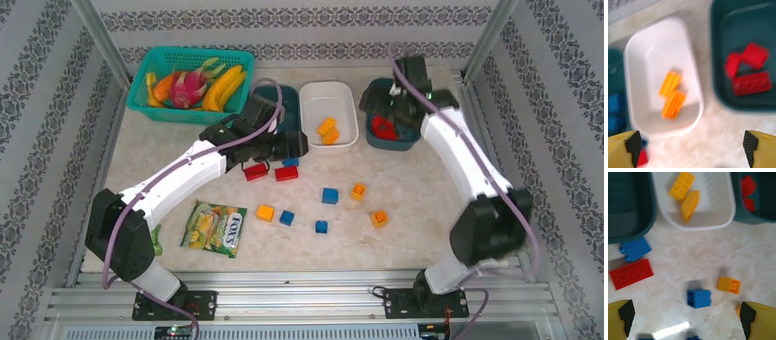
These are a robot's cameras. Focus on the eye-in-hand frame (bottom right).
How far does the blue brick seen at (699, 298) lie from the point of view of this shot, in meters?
It's about 0.266 meters away.
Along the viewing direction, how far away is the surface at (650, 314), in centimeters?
About 24.8 centimeters.
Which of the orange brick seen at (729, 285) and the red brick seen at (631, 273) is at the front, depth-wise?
I'd say the red brick.
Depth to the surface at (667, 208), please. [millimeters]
279 millimeters.
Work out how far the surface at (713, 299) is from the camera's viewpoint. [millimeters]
About 321 millimeters from the camera.
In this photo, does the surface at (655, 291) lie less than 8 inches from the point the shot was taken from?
No.
